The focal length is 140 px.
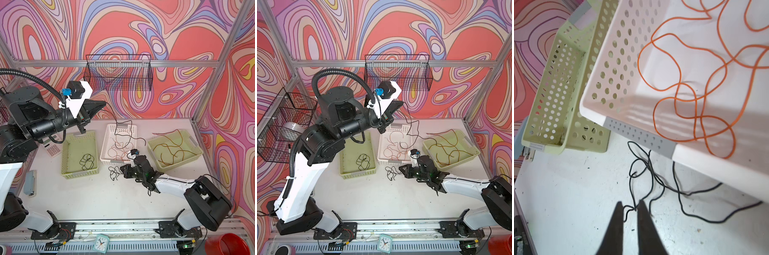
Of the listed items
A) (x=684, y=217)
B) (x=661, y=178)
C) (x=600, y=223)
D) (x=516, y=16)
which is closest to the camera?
(x=684, y=217)

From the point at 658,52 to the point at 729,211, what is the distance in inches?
8.55

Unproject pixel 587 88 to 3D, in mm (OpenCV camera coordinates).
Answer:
(-72, -48, 183)

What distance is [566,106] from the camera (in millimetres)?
376

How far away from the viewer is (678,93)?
0.20 m

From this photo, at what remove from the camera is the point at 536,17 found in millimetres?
509

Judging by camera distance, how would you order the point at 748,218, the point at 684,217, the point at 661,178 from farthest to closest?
the point at 661,178, the point at 684,217, the point at 748,218

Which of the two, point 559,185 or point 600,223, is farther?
point 559,185

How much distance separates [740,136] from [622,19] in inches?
7.85

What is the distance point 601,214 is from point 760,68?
10.41 inches

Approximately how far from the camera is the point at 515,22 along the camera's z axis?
467mm

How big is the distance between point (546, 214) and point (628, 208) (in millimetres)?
242

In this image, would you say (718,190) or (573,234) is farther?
(573,234)

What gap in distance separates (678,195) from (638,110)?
4.94 inches

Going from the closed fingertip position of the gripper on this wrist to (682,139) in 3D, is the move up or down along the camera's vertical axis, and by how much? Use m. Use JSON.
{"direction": "up", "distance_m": 0.037}

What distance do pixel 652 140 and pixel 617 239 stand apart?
0.06 m

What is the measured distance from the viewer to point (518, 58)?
0.49m

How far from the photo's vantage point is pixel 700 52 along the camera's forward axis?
0.638 feet

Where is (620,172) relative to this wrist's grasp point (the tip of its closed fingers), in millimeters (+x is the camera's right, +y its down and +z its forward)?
(-24, 16, 127)

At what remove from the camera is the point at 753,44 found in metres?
0.16

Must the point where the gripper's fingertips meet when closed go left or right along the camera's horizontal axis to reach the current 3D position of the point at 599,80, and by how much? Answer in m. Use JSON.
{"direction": "left", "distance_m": 0.048}

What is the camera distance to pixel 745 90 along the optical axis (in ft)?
0.51

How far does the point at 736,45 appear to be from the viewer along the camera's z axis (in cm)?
17.1

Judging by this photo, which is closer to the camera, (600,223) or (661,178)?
(661,178)

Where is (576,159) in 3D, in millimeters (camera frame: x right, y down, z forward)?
(-143, 65, 298)

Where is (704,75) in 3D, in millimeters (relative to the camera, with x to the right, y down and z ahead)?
(76, -60, 183)

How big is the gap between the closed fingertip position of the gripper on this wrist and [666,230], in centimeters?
9.7
